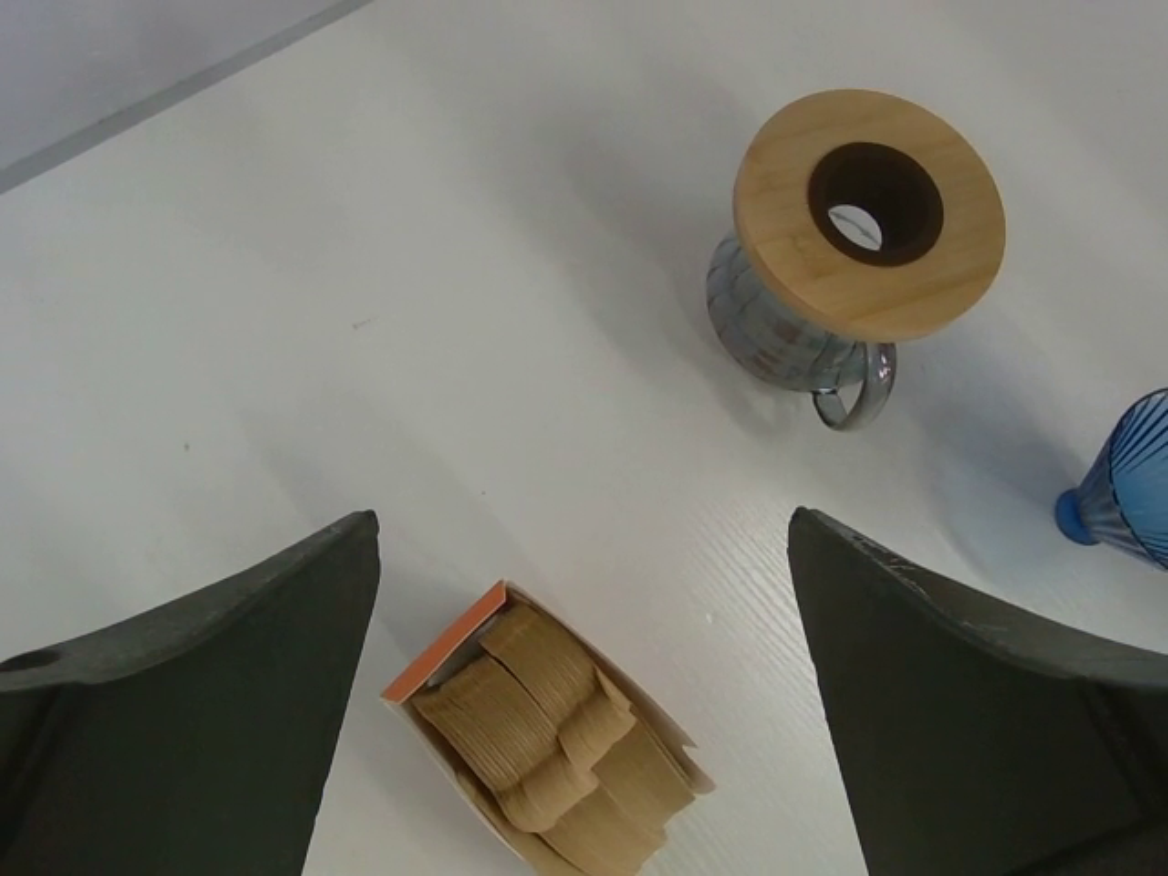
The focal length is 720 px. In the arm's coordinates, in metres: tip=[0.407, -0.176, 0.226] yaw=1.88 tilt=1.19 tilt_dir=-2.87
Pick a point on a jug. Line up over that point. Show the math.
Jug: pixel (882, 241)
Where the gripper would land: (554, 609)
Error right in the picture ≈ 0.142 m
Error up in the picture ≈ 0.151 m
Picture right, in the arm's axes = (cos(yaw), sin(yaw)) = (cos(1.88), sin(1.88)) = (-0.304, 0.953)
Picture up, in the arm's axes = (-sin(yaw), cos(yaw)) = (-0.953, -0.304)
Move = error right × picture right + error up × picture up = 0.142 × (-0.304, 0.953) + 0.151 × (-0.953, -0.304) = (-0.187, 0.089) m
Target = tip + move = (0.407, -0.176) + (-0.187, 0.089) = (0.220, -0.087) m
Length of the move = √((-0.187)² + 0.089²) = 0.207 m
Lined up to begin with (within 0.02 m)? 0.207 ≥ 0.02, so no
